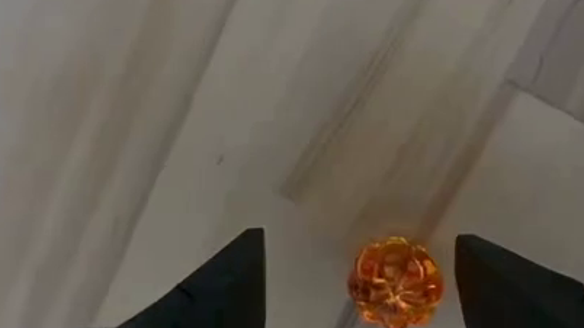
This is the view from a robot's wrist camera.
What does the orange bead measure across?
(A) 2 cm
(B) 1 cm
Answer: A
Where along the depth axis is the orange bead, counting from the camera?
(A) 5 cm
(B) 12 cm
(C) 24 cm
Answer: B
